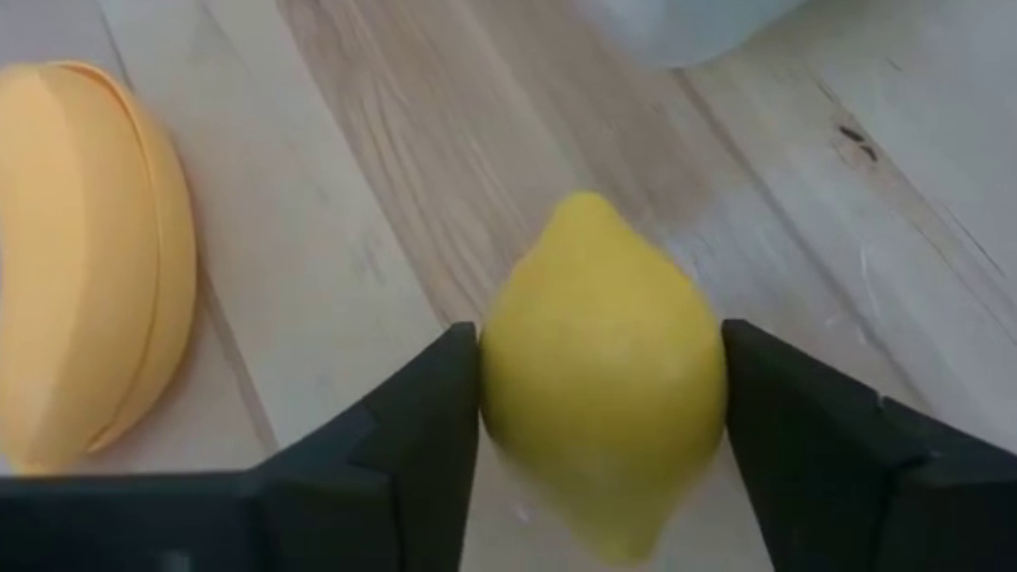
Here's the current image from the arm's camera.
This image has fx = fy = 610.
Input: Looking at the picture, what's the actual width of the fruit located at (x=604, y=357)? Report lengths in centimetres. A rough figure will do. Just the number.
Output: 4
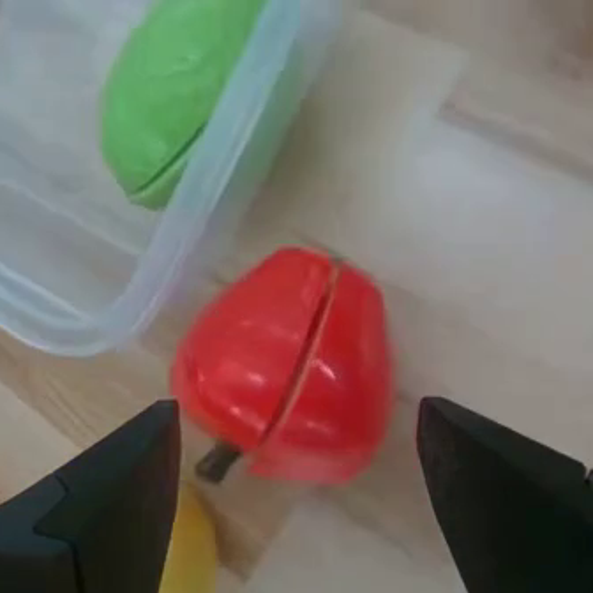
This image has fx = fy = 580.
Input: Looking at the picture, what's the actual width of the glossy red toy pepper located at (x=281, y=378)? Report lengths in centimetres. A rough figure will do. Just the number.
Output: 6
